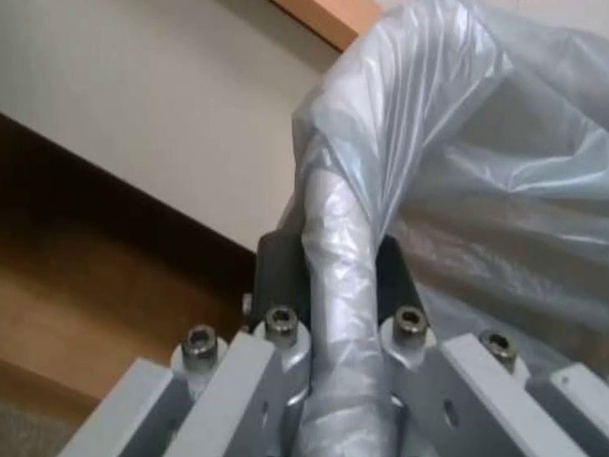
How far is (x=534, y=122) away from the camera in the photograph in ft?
0.517

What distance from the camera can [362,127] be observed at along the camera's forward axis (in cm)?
12.1

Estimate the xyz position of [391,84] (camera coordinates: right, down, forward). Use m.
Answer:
(0.028, -0.035, 0.130)

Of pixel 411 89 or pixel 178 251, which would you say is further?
pixel 178 251

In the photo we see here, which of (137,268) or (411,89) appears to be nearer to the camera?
(411,89)

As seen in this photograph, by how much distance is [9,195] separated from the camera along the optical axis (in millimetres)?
530

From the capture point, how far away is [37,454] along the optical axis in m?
0.446

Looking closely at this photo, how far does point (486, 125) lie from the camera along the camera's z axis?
156 millimetres

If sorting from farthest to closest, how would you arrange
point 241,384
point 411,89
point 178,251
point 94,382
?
1. point 178,251
2. point 94,382
3. point 411,89
4. point 241,384

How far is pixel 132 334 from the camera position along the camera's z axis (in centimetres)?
51.7

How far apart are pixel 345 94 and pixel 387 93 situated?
0.046 feet

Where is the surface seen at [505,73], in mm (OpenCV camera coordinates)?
(73, -42, 148)

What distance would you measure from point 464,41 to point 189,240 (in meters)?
0.592

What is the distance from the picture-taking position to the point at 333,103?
4.85 inches

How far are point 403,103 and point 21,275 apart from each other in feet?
1.715

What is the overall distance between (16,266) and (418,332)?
54.7cm

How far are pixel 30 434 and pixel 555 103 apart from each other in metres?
0.547

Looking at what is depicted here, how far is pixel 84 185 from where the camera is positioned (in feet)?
2.064

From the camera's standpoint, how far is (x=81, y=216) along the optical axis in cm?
59.0

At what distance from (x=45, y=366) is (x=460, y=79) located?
47.6 cm

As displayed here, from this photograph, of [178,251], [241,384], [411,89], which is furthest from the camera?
[178,251]

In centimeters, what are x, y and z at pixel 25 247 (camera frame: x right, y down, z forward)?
(-36.3, 1.8, 50.7)

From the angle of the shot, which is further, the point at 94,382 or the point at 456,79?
the point at 94,382
